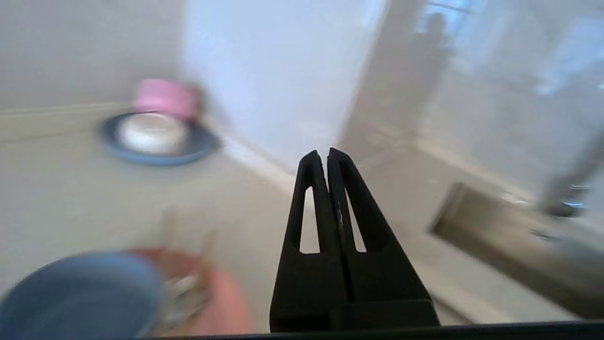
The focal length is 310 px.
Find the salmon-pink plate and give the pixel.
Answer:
(226,302)

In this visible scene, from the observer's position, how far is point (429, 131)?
100.5cm

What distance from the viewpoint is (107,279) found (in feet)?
0.97

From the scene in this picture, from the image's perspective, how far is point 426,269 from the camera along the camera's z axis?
1.544 ft

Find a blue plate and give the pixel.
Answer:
[169, 159]

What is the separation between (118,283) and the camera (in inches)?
11.77

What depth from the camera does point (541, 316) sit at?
1.414 feet

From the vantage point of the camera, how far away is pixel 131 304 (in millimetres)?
298

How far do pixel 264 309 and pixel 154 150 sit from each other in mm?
342

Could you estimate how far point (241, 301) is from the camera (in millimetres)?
320

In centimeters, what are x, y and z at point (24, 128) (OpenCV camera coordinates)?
(-46.7, -7.7, 51.2)

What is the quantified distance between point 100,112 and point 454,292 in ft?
2.31

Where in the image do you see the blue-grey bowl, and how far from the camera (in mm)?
(80, 292), 288 mm

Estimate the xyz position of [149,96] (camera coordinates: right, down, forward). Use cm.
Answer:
(-28.7, -14.7, 57.7)

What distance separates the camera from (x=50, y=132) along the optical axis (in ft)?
1.77
